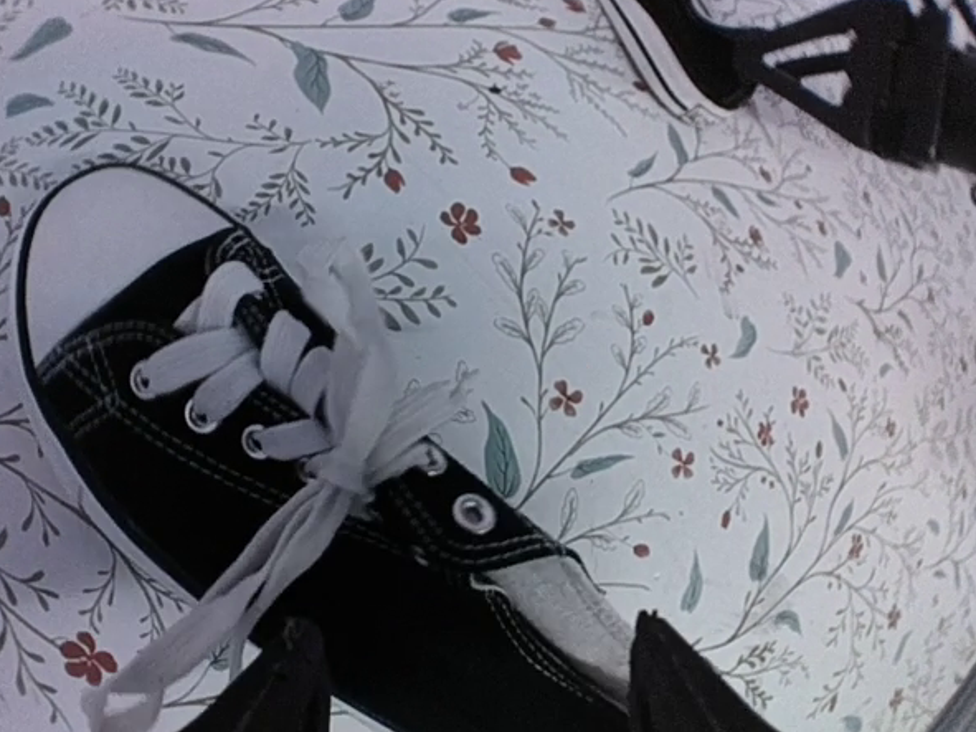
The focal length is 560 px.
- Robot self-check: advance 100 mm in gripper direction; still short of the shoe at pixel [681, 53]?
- yes
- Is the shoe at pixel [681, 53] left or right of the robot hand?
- right
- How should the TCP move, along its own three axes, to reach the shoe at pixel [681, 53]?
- 113 mm right, 127 mm up and 255 mm forward
